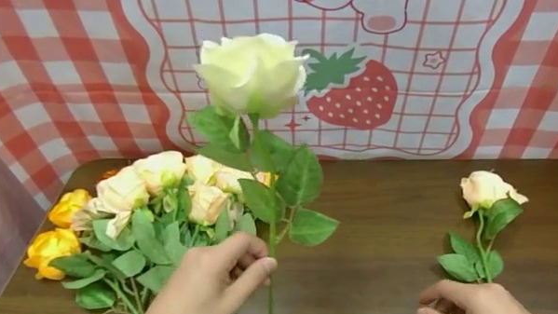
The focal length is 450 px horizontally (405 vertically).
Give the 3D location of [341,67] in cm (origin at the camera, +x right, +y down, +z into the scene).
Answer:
(8.5, -13.2, 61.2)

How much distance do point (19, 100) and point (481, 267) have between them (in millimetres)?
681

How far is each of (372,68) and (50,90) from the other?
17.81 inches

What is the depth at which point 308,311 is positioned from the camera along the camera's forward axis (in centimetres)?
54.9

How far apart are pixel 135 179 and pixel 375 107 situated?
0.352 m

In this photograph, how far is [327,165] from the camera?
30.11 inches

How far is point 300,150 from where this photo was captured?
357 millimetres

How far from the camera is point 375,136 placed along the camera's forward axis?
27.53 inches

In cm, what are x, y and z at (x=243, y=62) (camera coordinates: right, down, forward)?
(-2.2, -6.6, 29.5)

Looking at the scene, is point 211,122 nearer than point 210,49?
No

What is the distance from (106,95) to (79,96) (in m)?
0.040

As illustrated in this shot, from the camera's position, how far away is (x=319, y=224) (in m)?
0.353

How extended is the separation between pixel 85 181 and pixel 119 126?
13.6cm

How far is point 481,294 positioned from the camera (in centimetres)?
37.5

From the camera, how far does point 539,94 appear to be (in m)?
0.609

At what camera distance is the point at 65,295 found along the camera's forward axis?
22.98 inches

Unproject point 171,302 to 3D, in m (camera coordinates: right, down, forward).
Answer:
(-0.084, 0.126, 0.351)

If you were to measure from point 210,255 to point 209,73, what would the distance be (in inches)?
6.51

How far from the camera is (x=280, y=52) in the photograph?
0.303m
